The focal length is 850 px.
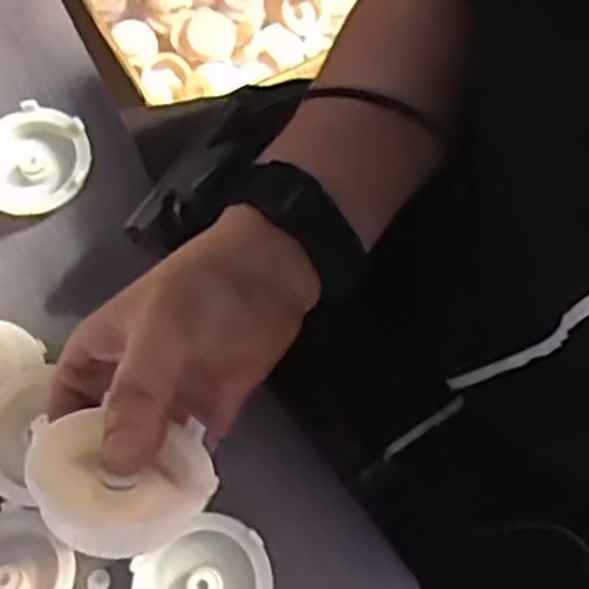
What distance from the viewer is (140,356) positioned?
0.916ft

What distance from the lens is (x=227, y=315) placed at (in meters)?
0.297

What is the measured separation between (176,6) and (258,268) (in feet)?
2.299

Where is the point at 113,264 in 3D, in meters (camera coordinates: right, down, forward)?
(-0.085, -0.014, 0.405)

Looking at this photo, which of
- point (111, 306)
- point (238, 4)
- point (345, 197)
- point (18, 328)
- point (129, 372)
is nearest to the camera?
point (129, 372)

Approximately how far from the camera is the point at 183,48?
3.022 feet

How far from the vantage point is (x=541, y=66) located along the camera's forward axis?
34.6cm

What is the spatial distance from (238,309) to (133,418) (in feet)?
0.181

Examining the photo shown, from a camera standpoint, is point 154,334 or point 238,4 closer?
point 154,334

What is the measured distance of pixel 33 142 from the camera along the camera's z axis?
16.42 inches

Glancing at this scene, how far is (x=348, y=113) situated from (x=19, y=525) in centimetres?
22.0

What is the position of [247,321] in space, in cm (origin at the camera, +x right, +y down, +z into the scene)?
(-1.7, 1.0, 30.7)

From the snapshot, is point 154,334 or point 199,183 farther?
point 199,183

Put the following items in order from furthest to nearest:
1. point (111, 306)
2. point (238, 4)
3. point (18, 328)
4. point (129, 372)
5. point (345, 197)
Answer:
point (238, 4), point (18, 328), point (345, 197), point (111, 306), point (129, 372)

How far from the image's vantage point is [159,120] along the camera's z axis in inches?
21.96

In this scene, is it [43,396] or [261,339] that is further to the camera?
[43,396]

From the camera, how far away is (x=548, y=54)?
0.344 metres

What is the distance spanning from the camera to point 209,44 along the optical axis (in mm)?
909

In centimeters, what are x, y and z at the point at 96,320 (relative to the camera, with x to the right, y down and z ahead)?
(-7.0, 0.9, 30.9)

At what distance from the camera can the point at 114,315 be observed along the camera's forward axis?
1.004 feet

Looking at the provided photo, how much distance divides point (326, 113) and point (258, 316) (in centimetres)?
9.8

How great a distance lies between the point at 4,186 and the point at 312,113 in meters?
0.161

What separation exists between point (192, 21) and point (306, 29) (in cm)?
12.7
